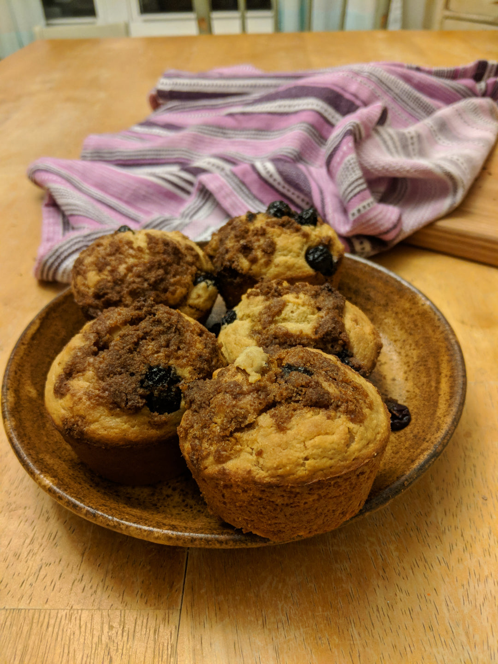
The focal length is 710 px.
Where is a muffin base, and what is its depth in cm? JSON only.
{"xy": [289, 501], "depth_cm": 24.1}
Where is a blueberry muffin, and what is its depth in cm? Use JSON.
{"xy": [283, 442], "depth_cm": 23.9}
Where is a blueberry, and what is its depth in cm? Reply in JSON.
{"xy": [162, 390], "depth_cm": 27.4}
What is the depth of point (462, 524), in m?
0.283
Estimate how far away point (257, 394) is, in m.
0.252
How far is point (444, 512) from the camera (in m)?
0.287
